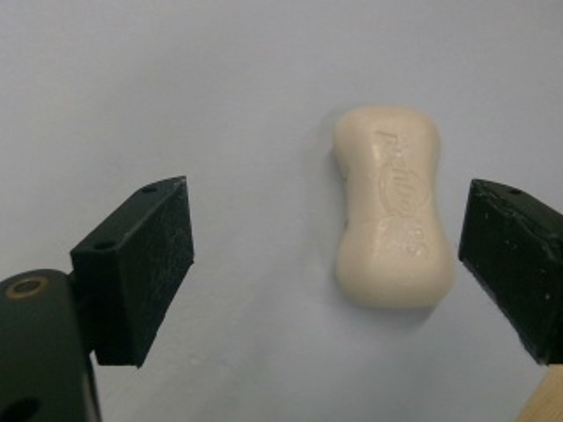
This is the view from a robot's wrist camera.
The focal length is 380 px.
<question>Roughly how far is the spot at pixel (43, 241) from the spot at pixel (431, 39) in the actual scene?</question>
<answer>Approximately 23.3 cm.</answer>
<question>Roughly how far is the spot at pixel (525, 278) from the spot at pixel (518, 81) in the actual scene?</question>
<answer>Approximately 18.6 cm.</answer>
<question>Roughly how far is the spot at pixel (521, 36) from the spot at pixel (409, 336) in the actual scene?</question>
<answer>Approximately 19.6 cm.</answer>
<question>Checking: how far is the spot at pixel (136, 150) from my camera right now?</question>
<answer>Approximately 19.4 cm.</answer>
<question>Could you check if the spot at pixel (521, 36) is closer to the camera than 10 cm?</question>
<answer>No.</answer>
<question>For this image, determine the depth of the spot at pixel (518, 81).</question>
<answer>Approximately 21.6 cm.</answer>
